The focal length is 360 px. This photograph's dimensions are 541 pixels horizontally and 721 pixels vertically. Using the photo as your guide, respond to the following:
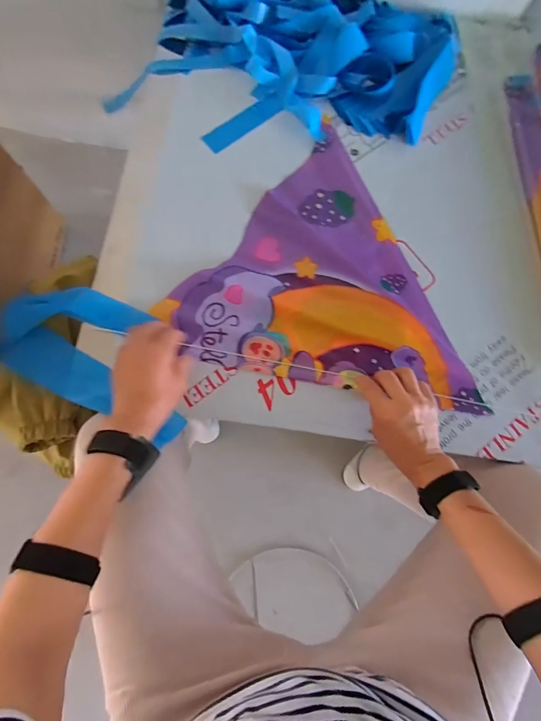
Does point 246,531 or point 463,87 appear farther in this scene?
point 246,531

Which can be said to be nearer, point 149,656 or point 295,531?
point 149,656

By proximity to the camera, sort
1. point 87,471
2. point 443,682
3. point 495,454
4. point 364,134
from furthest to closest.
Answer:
point 364,134
point 495,454
point 443,682
point 87,471

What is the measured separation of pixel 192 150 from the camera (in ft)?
1.887

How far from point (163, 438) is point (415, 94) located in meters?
0.679

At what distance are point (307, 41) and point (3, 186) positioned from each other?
67.5cm

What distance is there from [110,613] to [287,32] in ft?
2.872

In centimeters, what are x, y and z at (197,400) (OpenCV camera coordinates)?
(-10.2, 5.5, 49.8)

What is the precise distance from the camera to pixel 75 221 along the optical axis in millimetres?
1033

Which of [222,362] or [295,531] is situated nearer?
[222,362]

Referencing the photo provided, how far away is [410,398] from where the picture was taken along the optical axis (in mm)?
438

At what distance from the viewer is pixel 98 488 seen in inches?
13.13

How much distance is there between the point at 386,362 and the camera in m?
0.521

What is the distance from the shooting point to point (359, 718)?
305mm

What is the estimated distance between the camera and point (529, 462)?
1.615 feet

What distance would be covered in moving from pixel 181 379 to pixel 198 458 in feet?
1.878

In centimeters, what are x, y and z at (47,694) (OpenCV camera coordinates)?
(-15.6, 23.4, 25.1)

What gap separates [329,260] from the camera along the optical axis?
0.555 metres

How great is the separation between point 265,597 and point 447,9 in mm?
1243

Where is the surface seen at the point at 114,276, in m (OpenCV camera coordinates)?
(-0.226, -0.122, 0.518)

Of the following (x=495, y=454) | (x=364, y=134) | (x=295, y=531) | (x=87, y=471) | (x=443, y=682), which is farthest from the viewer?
(x=295, y=531)

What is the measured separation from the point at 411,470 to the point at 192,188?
1.626 ft

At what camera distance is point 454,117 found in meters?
0.626
